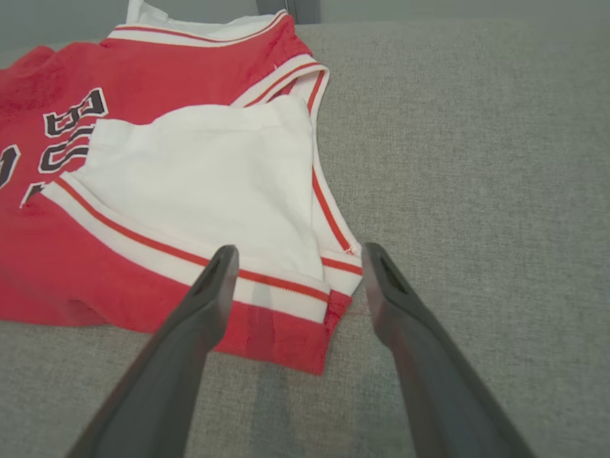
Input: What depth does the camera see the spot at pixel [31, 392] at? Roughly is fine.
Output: 14 cm
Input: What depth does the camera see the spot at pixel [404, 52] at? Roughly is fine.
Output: 21 cm
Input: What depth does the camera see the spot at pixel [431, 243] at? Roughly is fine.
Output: 15 cm
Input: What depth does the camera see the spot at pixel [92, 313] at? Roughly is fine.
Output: 15 cm
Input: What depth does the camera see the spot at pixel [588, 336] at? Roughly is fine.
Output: 13 cm
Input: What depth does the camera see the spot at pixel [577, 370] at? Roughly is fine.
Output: 13 cm
